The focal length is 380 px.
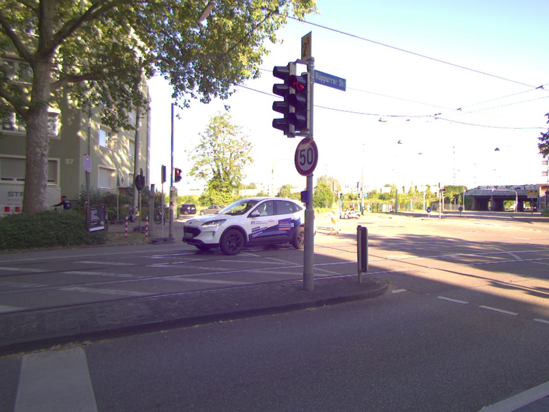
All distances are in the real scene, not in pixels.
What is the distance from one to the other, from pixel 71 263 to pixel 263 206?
5.37m

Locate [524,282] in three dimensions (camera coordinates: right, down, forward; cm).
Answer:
(465, 136, 698)

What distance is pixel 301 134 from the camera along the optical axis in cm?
608

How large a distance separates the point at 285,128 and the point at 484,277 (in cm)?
485

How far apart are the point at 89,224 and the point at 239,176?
46191 mm

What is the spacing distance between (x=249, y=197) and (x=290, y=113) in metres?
7.04

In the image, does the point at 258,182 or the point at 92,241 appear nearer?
the point at 92,241

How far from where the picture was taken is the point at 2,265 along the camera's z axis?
8360mm

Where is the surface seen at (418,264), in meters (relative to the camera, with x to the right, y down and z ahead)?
(3.48, 1.35, 9.15)

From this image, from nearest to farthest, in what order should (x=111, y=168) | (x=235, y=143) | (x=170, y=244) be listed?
1. (x=170, y=244)
2. (x=111, y=168)
3. (x=235, y=143)

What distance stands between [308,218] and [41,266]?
762cm

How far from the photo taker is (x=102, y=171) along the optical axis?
2952 centimetres

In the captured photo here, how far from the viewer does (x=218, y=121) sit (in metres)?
56.4

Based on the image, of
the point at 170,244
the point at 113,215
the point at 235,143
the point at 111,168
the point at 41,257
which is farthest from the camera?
the point at 235,143

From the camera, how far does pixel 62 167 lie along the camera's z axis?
2468cm

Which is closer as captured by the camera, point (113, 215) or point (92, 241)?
point (92, 241)

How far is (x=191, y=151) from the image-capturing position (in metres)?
61.5

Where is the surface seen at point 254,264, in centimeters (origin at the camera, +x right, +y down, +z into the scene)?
(-46, 130, 883)

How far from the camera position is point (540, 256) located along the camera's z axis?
10.6m

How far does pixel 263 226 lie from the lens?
38.3 feet

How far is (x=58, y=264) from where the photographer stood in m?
8.54

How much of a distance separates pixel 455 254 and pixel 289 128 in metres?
7.17

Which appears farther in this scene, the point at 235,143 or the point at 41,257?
the point at 235,143
